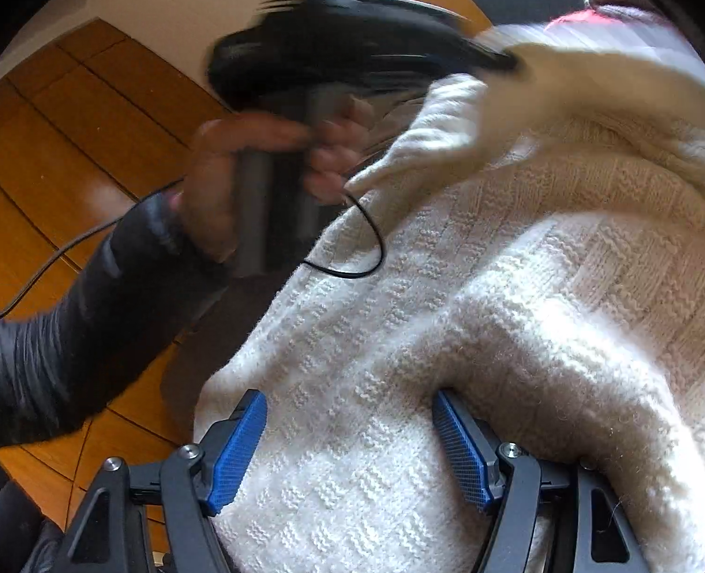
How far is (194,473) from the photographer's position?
0.196 feet

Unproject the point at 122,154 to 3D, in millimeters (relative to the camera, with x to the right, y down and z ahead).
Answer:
(-965, -583, 824)

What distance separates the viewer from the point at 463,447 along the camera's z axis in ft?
0.250

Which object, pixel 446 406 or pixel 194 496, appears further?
pixel 446 406

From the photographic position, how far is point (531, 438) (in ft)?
0.243

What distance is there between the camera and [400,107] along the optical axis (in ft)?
2.503

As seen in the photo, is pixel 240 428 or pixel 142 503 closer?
pixel 142 503

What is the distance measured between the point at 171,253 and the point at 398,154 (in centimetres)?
16.6

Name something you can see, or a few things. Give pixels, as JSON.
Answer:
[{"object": "dark padded sleeve", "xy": [68, 323]}, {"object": "sweater", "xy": [488, 291]}, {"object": "wooden floor", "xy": [43, 141]}, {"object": "thin black cable", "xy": [347, 275]}]

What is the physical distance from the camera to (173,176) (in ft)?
3.259

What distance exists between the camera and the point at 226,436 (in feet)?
0.257

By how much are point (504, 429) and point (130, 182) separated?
134.9 centimetres

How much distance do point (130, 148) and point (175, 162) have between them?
9.19 inches

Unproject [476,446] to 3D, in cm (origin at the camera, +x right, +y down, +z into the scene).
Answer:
(3.8, 4.8, 7.2)

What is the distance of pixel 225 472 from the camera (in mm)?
65

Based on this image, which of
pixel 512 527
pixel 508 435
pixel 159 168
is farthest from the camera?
pixel 159 168

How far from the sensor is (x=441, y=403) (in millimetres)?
99
